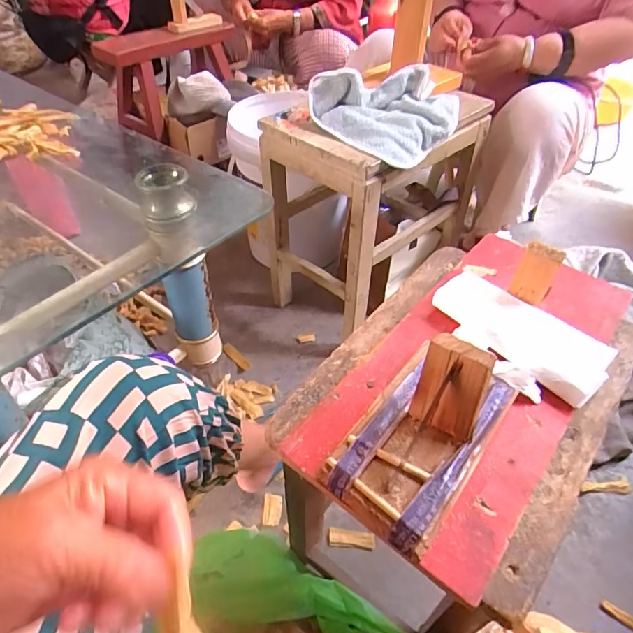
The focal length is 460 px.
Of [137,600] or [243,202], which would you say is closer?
[137,600]

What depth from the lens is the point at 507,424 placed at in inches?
14.87

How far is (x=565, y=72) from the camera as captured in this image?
893 millimetres

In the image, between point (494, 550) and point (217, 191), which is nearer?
point (494, 550)

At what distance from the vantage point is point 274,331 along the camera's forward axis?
1.042 m

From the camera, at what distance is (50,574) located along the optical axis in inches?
7.51

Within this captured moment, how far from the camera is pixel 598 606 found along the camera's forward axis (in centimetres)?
66.5

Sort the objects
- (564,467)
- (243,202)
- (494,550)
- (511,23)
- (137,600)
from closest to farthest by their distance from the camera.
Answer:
(137,600)
(494,550)
(564,467)
(243,202)
(511,23)

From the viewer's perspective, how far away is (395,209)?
1.085m

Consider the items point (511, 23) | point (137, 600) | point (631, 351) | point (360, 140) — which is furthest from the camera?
point (511, 23)

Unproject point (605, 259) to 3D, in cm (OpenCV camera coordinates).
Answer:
(65.0, -12.8, 103.3)

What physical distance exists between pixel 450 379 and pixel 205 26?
1.324 m

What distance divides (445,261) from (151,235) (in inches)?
16.47

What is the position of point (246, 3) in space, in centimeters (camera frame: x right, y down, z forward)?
(-20.2, -90.0, 132.1)

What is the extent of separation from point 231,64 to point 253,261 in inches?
29.45

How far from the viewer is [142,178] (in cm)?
66.1

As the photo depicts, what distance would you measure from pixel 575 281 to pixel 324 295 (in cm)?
63.2

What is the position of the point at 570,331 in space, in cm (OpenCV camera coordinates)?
(23.6, 1.4, 42.6)

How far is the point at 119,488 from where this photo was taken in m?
0.223

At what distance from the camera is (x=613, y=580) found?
689 mm

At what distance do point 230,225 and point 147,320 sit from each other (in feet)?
1.876

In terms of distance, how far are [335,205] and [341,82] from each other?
1.063 ft

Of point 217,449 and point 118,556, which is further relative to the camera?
point 217,449
